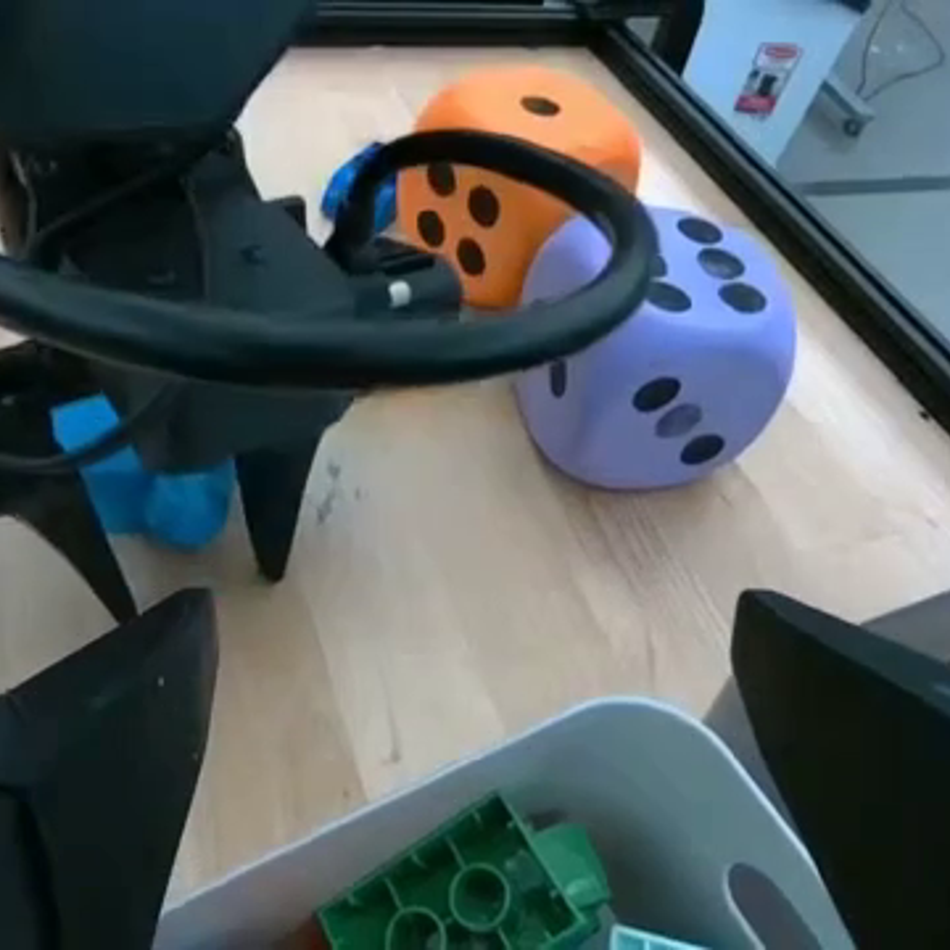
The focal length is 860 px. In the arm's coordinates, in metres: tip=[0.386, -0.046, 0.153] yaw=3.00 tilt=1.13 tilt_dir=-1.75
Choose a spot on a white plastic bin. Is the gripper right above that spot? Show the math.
White plastic bin: pixel (621, 766)
Spot straight below the gripper: (402, 893)
Error right in the image ≈ 0.050 m
Error up in the image ≈ 0.027 m
Image right, in the arm's axes = (cos(yaw), sin(yaw)) = (cos(3.00), sin(3.00)) = (-0.990, 0.141)
Image up, in the arm's axes = (-sin(yaw), cos(yaw)) = (-0.141, -0.990)
Move = error right × image right + error up × image up = 0.050 × (-0.990, 0.141) + 0.027 × (-0.141, -0.990) = (-0.053, -0.020) m
New position = tip + move = (0.386, -0.046) + (-0.053, -0.020) = (0.333, -0.066) m
Length of the move = √((-0.053)² + (-0.020)²) = 0.057 m
Lined up (within 0.02 m)? 0.057 ≥ 0.02, so no
